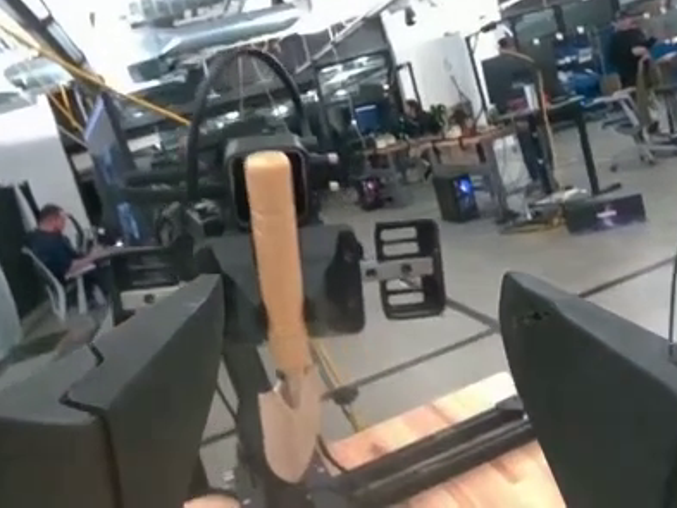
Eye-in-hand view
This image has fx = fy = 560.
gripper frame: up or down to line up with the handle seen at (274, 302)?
down
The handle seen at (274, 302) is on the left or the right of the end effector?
left
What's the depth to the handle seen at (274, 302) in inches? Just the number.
8.7
